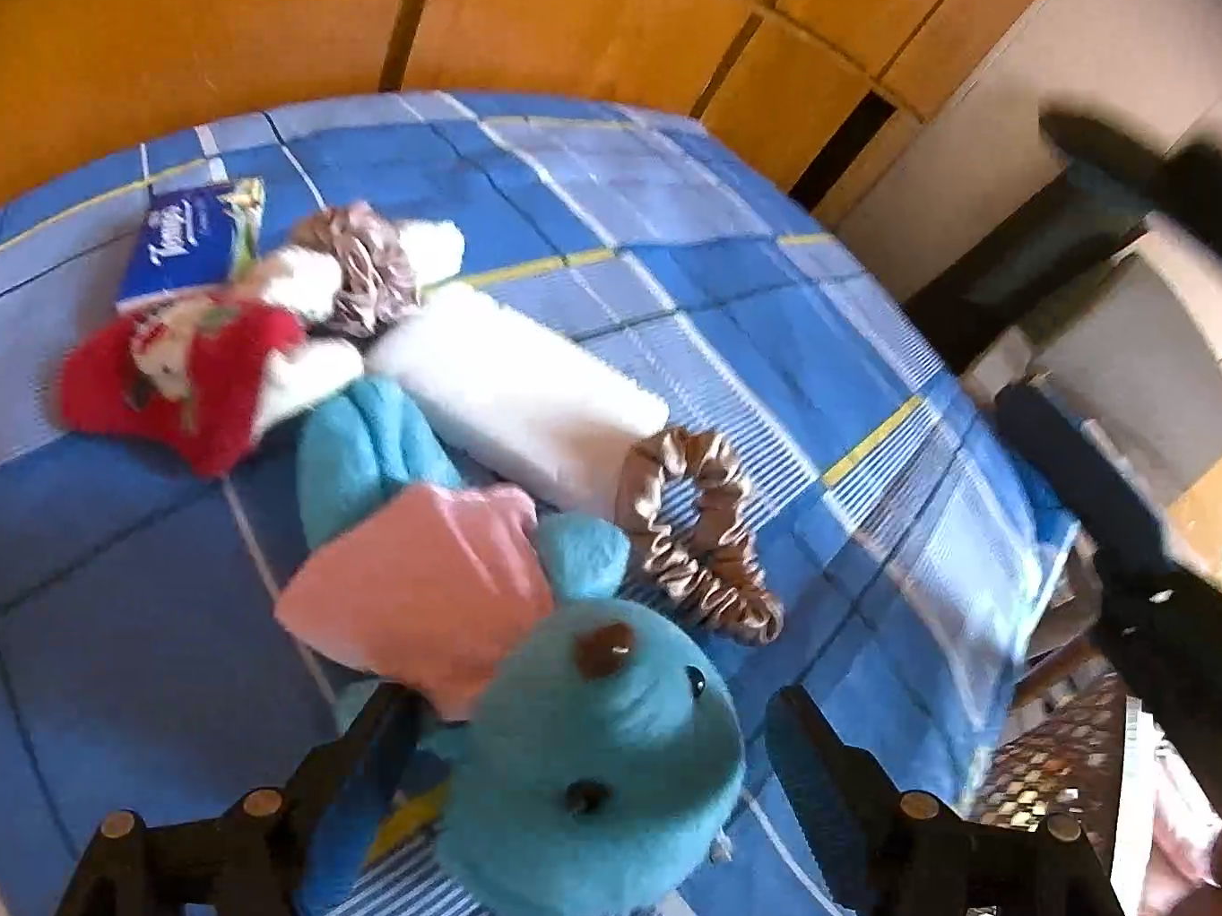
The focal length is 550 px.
Viewing this image upside down (turned, not mirrored), which side of the blue tissue pack is the white sock at <437, 247> on, left or right?
Left.
Trimming a strip off just one side edge, which side, right or left, would you crop to cut out the red plush toy but keep the teal plush elephant?
Left.
If the camera were focused on the bronze satin scrunchie, would switching to the red plush toy mean focusing nearer?
Yes.
Advising a photographer using on-camera flash on two matching objects: which risks being overexposed, the bronze satin scrunchie or the teal plush elephant?
The teal plush elephant.
A cursor meant for the red plush toy was placed on the bronze satin scrunchie by mistake. Which direction, as seen in this photo, corrects it: right or left?
Left.
Using the usual image convention with the origin at the top-left corner, which has a smaller row index: the bronze satin scrunchie or the red plush toy?
The red plush toy.
